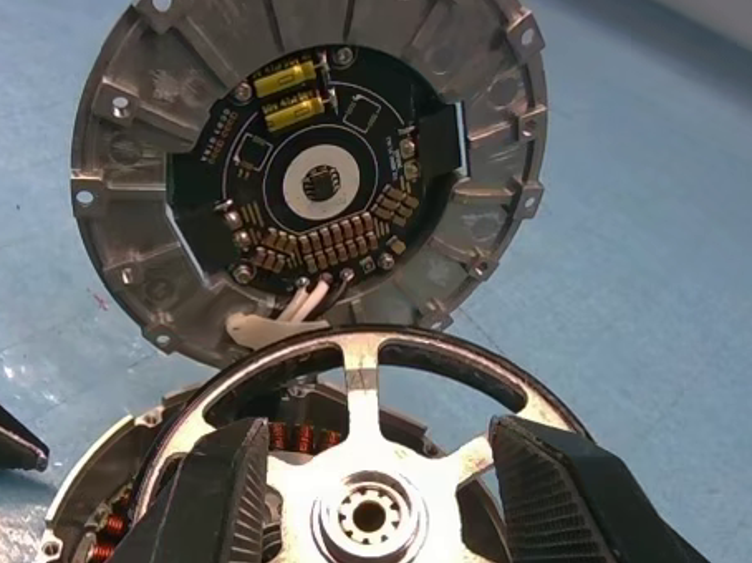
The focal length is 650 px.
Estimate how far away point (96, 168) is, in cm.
11.1
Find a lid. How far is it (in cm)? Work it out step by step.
Pixel: (310, 141)
Edges: (73, 166), (539, 166)
Span in pixels = 539 - 73 = 466 px
Real span ~ 8.9 cm
Distance from the camera = focal length * real span / span in pixels = 650 * 8.9 / 466 = 12.4 cm
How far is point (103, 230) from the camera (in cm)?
11.8
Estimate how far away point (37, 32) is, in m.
0.301
